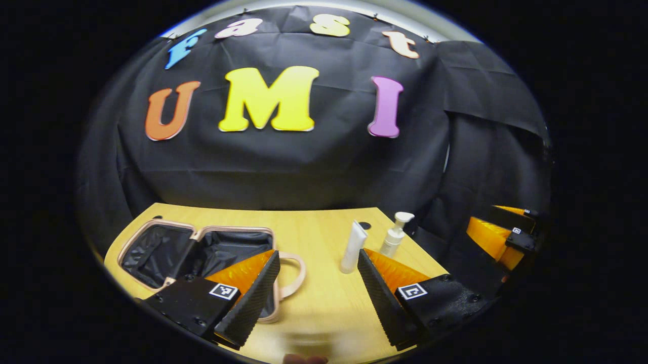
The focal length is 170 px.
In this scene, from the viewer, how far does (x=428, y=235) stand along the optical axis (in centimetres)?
71.5

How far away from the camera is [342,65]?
455mm

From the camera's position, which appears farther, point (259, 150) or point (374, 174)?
point (374, 174)

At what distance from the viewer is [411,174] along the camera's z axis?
26.43 inches

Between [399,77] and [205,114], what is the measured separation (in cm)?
81.3

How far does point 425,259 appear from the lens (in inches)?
14.50

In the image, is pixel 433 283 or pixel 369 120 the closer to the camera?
pixel 433 283

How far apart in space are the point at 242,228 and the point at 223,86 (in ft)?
1.817

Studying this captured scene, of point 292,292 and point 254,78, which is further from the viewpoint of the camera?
point 254,78

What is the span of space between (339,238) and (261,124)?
0.494 meters

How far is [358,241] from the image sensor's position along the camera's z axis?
0.301 meters

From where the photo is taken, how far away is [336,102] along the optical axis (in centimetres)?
50.4

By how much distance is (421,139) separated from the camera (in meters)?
0.614

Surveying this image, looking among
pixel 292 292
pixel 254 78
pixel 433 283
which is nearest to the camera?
pixel 433 283

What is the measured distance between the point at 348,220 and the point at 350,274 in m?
0.274

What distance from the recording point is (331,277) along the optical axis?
321 millimetres

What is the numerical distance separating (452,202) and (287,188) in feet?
2.567

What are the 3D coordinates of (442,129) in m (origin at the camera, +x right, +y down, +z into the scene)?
(0.586, -0.305, 0.583)

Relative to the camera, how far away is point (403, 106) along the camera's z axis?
1.804 ft

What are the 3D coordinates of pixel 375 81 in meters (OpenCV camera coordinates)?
(0.209, -0.462, 0.491)

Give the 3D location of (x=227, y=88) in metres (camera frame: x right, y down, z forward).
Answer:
(-0.341, -0.385, 0.397)

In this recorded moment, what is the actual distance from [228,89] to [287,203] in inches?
21.74

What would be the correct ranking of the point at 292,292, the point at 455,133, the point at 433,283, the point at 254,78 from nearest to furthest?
the point at 433,283
the point at 292,292
the point at 254,78
the point at 455,133
